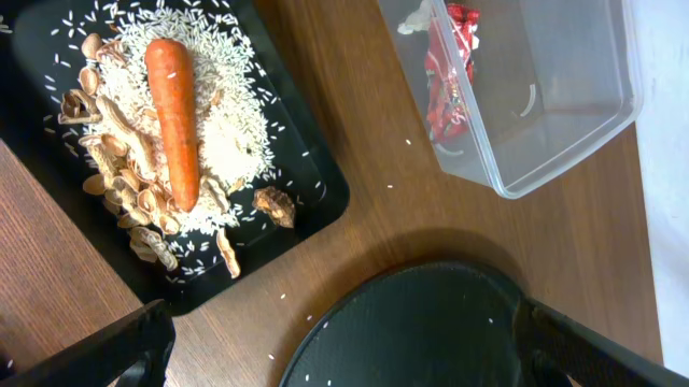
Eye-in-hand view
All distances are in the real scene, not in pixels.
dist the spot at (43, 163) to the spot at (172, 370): 8.2 inches
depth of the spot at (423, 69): 12.5 inches
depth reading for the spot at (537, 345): 3.3 inches
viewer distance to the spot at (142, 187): 10.9 inches
